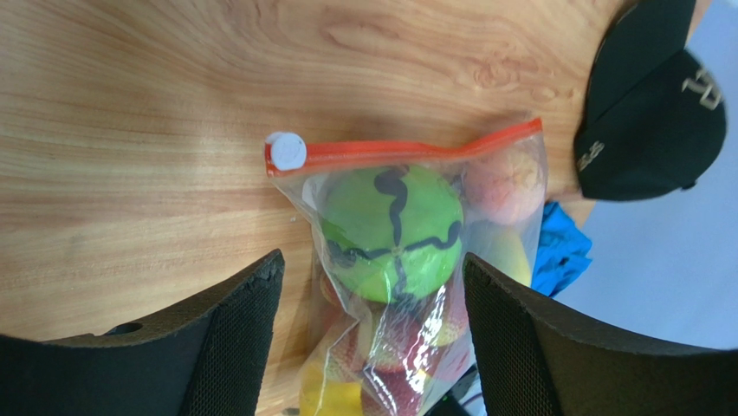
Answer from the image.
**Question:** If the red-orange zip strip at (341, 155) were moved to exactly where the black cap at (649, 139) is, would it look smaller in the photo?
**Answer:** yes

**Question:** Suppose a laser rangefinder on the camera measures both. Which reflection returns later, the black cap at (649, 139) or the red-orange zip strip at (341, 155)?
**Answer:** the black cap

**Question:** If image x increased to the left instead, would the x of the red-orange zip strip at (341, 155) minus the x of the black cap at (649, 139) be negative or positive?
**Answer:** positive

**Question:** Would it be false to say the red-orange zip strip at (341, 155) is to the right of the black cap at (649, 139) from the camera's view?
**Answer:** yes

